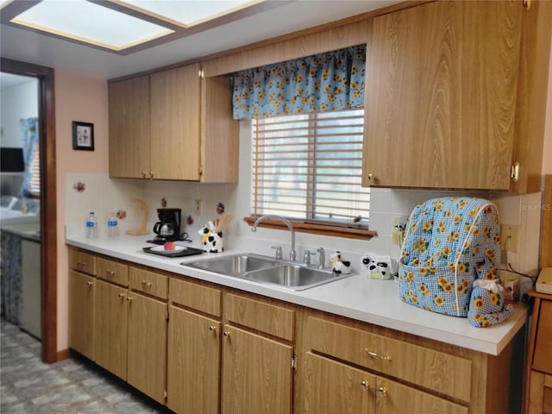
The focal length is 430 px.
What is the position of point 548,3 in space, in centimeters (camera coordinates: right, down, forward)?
(103, -76, 160)

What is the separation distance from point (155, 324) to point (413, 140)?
1726mm

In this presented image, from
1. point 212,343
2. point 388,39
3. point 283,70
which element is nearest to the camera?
point 388,39

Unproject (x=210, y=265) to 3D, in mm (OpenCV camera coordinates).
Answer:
(-383, 342, 2502)

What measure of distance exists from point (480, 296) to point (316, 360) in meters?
0.69

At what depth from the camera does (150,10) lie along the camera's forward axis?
2.00 m

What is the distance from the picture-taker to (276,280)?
7.97 feet

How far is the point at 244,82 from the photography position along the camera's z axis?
2.71 meters

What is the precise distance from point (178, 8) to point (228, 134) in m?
0.95

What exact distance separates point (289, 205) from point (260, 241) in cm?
29

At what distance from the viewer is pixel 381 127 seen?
184cm

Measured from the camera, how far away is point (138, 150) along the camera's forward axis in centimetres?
312

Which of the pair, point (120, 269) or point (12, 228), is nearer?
point (120, 269)

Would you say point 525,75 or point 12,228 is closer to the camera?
point 525,75

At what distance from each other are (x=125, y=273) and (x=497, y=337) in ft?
6.86

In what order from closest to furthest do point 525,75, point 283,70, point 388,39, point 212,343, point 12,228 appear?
point 525,75 → point 388,39 → point 212,343 → point 283,70 → point 12,228

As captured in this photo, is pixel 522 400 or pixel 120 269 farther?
pixel 120 269

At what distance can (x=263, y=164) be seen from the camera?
2812 mm

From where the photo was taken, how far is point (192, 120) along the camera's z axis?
107 inches

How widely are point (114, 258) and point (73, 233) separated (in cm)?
65

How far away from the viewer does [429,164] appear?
1704 mm

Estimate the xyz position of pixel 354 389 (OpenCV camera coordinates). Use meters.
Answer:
(0.29, 0.69, 1.60)

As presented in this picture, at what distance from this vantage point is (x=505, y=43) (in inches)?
59.6
